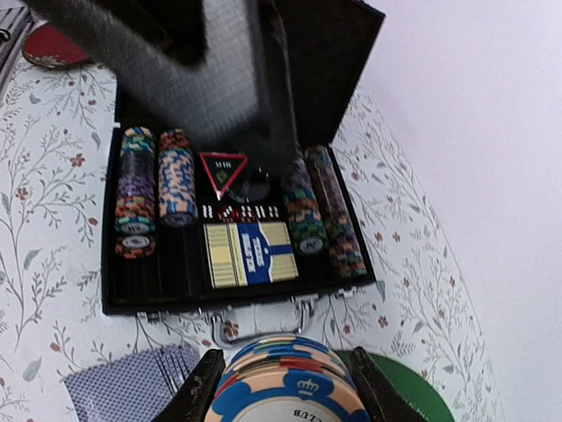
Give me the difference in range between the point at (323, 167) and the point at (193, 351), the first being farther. Something like 13 centimeters.
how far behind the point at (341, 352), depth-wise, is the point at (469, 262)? 15 centimeters more distance.
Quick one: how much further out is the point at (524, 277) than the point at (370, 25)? 6 centimeters farther.
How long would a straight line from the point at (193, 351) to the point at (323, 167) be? The distance is about 27 centimeters.
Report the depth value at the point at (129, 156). The depth is 27 centimeters.
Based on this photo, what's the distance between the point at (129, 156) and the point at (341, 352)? Straight line: 31 centimeters.
